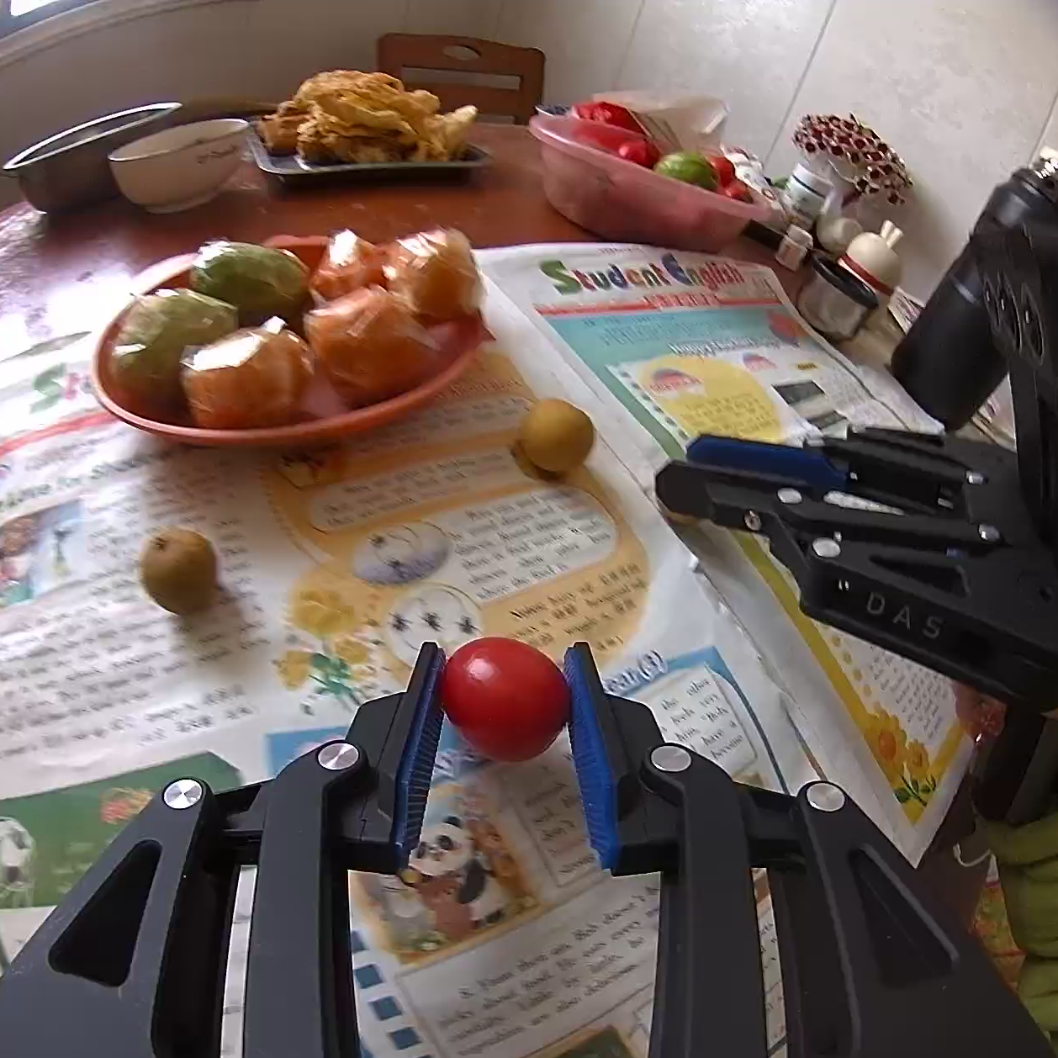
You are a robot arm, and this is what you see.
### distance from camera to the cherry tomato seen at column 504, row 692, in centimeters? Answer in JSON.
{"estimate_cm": 10.4}

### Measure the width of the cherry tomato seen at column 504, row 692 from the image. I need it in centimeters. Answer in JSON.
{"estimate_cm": 2.9}

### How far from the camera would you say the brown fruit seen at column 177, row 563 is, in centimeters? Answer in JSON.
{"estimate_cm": 11.8}

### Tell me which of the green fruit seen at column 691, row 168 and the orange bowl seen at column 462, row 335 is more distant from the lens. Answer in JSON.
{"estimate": "green fruit"}

